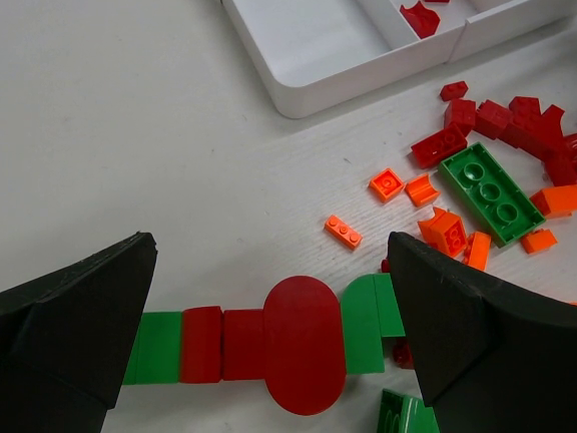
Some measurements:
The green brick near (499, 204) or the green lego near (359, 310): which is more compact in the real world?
green lego
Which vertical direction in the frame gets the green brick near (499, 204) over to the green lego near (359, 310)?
down
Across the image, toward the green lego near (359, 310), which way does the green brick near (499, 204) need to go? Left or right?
left
